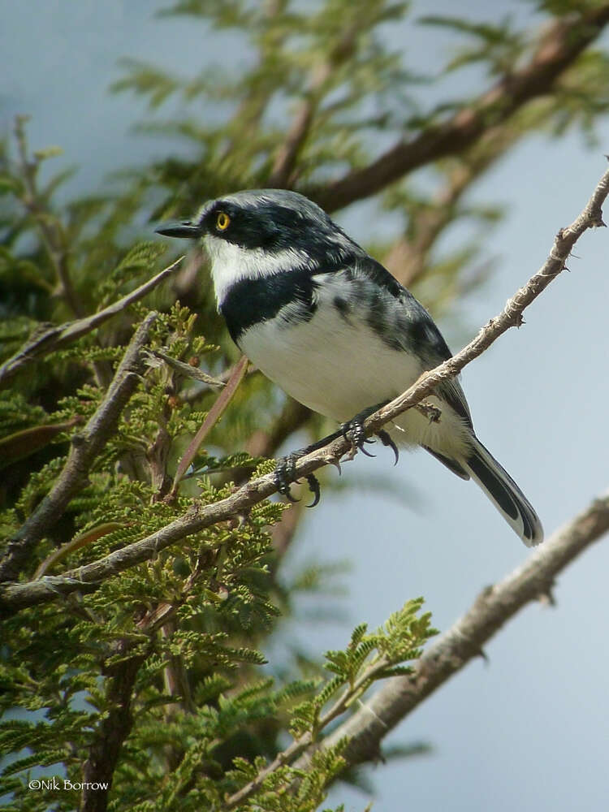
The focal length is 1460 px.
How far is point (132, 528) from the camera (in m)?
0.275
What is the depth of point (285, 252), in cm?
35.1
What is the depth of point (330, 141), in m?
0.396
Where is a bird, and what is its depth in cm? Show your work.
Pixel: (341, 329)
Endpoints: (208, 202), (542, 530)
Size in pixels = sqrt((542 - 208)**2 + (530 - 202)**2) = 468 px
Physical size ~ 11.3 cm
Depth = focal length * physical size / size in pixels = 1460 * 11.3 / 468 = 35.3 cm
